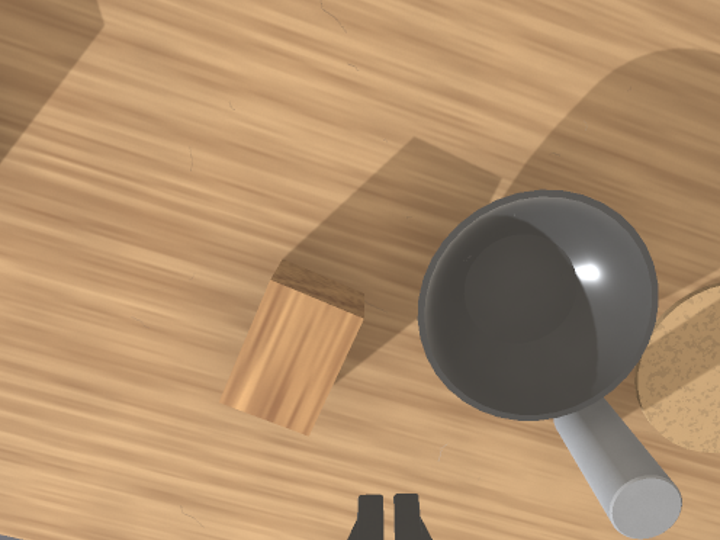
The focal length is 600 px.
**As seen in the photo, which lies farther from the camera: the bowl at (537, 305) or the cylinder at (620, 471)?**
the bowl

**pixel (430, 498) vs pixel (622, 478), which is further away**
pixel (430, 498)

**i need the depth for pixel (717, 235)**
28.7 cm

